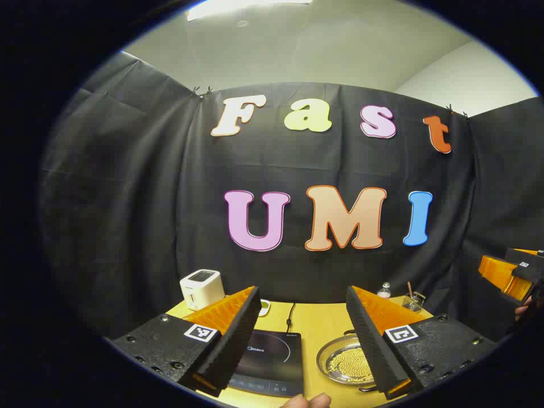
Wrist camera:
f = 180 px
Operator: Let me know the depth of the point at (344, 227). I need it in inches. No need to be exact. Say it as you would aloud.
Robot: twenty-eight inches
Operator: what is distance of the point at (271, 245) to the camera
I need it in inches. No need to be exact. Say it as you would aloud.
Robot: thirty-one inches
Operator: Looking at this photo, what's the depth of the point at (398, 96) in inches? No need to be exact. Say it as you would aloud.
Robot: twenty-eight inches
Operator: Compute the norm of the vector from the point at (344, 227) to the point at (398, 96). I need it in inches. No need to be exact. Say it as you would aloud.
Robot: thirty-eight inches
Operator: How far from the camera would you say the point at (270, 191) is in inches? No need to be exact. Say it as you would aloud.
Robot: thirty-two inches
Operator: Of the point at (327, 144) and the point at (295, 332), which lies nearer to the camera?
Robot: the point at (295, 332)
